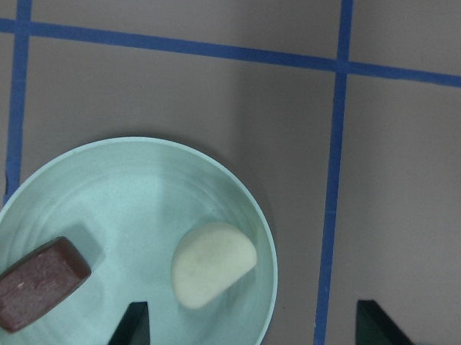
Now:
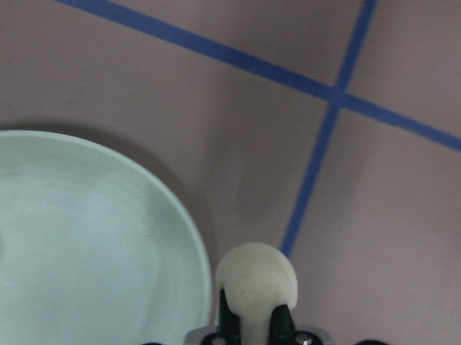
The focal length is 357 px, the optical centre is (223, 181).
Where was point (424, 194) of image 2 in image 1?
[445, 132]
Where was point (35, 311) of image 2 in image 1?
[136, 287]
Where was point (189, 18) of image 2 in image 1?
[208, 34]
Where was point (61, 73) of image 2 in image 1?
[123, 97]
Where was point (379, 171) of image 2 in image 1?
[397, 120]
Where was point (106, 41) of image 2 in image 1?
[151, 65]
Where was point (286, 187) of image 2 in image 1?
[317, 150]
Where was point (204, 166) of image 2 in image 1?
[245, 146]
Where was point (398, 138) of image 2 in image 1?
[407, 88]
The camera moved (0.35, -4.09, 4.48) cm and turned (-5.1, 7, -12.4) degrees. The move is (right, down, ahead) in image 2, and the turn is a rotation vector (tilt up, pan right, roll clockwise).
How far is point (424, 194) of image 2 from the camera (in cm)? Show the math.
Match in image 1: (445, 132)
Lens distortion: small
With the camera's turn undone = (445, 132) rotated by (5.1, -7, 12.4) degrees = (399, 146)
Disparity in y = 146 − 194 = -48 px
Pixels from centre = 146 − 181 = -35 px
Depth = (focal length × move down − pixels from centre × move ahead) / disparity = (357 × (-4.09) − (-35) × 4.48) / (-48) = (-1460.13 − (-156.8)) / (-48) = -1303.33 / (-48) = 27.2 cm
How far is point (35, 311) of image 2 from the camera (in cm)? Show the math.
Match in image 1: (136, 287)
Lens distortion: small
With the camera's turn undone = (136, 287) rotated by (5.1, -7, 12.4) degrees = (73, 231)
Disparity in y = 231 − 311 = -80 px
Pixels from centre = 231 − 181 = 50 px
Depth = (focal length × move down − pixels from centre × move ahead) / disparity = (357 × (-4.09) − 50 × 4.48) / (-80) = (-1460.13 − 224) / (-80) = -1684.13 / (-80) = 21.1 cm
